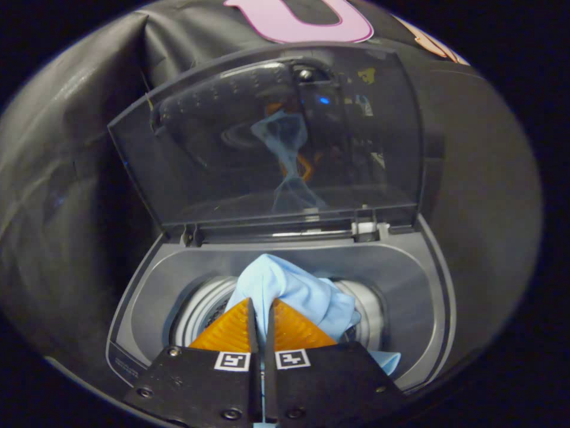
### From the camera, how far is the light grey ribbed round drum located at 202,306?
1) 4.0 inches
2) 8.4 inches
2

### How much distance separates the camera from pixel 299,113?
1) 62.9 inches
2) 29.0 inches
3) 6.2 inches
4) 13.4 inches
3

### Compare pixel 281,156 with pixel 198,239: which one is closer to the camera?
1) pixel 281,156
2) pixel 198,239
1

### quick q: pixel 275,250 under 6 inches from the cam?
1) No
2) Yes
1

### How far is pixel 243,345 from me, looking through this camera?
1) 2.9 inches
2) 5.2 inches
1

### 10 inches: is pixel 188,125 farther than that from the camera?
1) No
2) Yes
1

